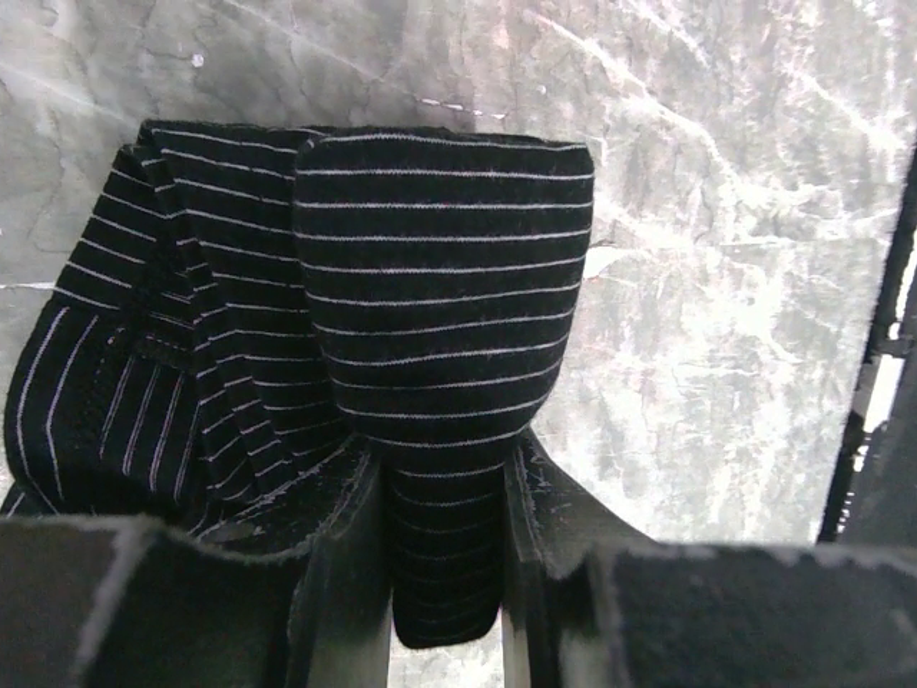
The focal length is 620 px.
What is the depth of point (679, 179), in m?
0.167
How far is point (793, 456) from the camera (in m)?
0.221
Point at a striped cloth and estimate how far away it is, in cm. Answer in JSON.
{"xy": [311, 304], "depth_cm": 10.1}
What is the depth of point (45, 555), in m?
0.033
